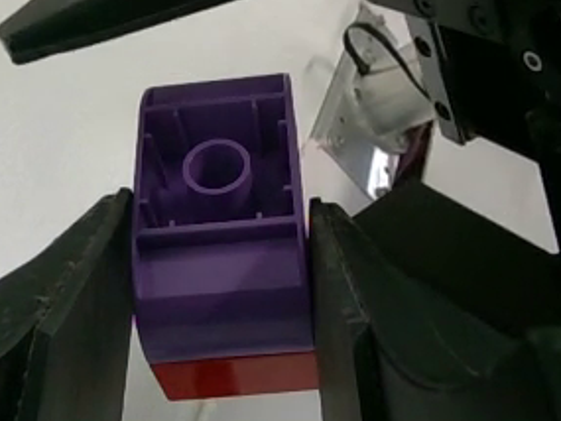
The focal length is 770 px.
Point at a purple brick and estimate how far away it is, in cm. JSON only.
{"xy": [221, 288], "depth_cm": 13.4}
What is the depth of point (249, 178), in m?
0.147
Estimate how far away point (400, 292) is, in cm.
9.6
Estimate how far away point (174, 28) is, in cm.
52.6
